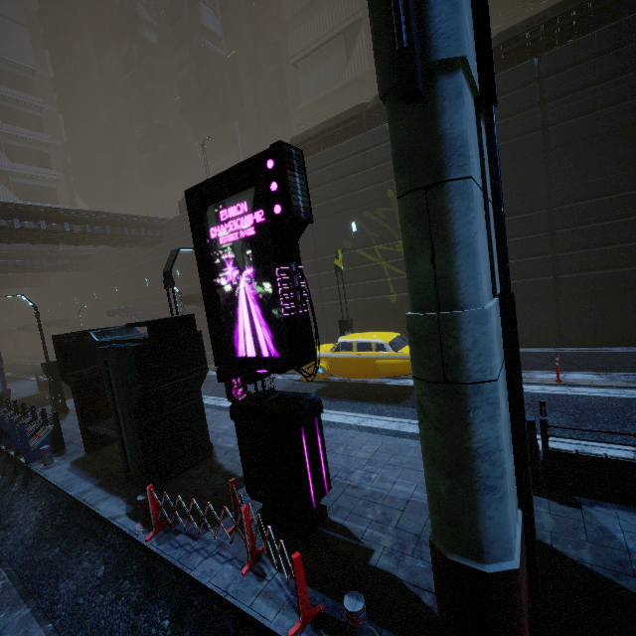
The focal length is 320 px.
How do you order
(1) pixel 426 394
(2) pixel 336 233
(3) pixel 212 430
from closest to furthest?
(1) pixel 426 394 → (3) pixel 212 430 → (2) pixel 336 233

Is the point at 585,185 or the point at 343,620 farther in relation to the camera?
the point at 585,185

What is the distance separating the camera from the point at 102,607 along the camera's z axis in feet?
17.8

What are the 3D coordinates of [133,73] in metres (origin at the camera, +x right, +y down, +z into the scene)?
(-26.83, -35.65, 46.28)

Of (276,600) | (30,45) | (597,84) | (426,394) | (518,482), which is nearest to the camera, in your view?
(426,394)

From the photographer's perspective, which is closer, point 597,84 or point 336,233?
point 597,84

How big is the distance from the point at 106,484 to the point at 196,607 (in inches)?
187

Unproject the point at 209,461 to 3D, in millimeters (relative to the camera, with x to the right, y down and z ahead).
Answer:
(-2834, 3740, 8281)

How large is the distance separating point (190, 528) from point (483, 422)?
5.72 meters

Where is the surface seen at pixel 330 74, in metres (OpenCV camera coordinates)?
(1.33, -26.18, 34.12)

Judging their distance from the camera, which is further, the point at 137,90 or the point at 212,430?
the point at 137,90

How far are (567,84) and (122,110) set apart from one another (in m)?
65.7

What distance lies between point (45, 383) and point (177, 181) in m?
39.3

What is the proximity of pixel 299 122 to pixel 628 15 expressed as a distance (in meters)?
30.7

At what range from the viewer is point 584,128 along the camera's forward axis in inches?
482

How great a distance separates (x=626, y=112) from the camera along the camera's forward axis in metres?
11.6

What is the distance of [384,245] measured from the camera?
1742 cm

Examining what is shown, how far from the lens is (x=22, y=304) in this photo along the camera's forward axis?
55125 mm

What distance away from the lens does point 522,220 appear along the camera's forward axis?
13.8 m

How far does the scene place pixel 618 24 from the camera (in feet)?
37.2

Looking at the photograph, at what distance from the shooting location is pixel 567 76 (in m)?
12.3

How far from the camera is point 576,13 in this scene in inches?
487

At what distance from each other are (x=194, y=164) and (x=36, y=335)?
39835mm
